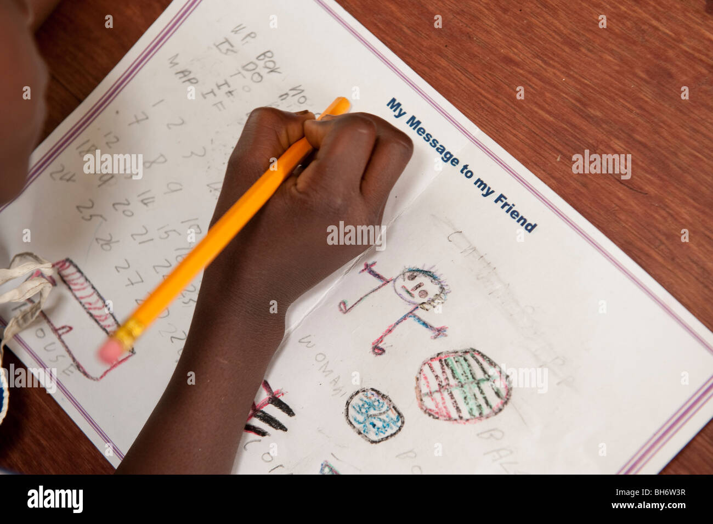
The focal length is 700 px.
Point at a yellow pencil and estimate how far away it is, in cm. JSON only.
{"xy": [210, 244], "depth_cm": 31.4}
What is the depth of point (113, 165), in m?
0.422
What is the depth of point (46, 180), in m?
0.429
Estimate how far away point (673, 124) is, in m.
0.368
